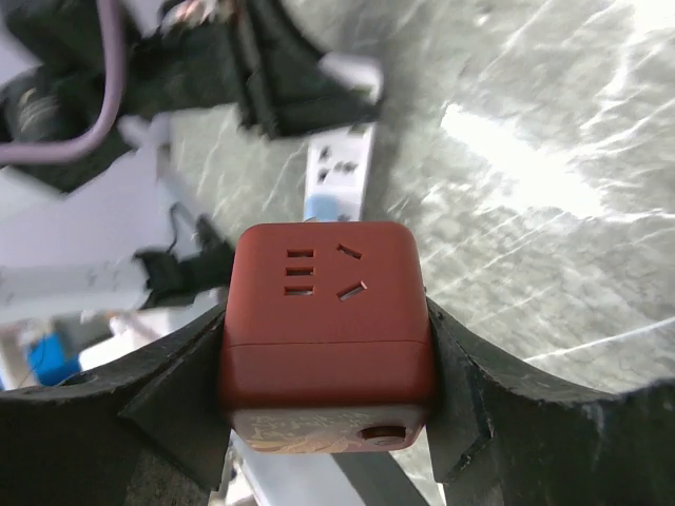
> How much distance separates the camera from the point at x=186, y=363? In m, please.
The depth is 0.089 metres.
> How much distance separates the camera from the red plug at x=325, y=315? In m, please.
The depth is 0.107 metres.
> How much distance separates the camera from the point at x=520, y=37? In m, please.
The depth is 0.246 metres.
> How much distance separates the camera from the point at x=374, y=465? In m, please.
The depth is 0.490 metres.
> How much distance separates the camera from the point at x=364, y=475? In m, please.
The depth is 0.512 metres.
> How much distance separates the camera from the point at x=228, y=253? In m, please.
The depth is 0.651 metres.
